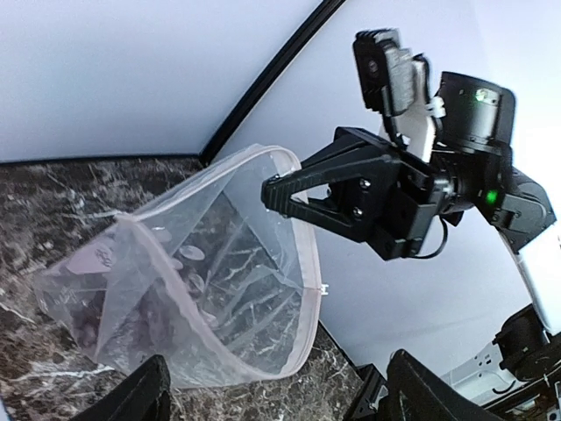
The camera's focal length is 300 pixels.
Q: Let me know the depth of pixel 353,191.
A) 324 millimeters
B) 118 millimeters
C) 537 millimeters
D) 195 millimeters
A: D) 195 millimeters
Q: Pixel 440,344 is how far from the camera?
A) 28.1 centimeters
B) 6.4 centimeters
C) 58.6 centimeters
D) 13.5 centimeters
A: C) 58.6 centimeters
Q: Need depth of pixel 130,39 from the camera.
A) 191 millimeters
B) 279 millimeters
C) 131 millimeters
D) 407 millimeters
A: D) 407 millimeters
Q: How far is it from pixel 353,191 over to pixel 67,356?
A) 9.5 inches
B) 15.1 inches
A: B) 15.1 inches
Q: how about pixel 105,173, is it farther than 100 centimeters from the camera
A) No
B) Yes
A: A) No
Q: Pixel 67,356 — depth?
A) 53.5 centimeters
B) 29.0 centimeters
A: B) 29.0 centimeters
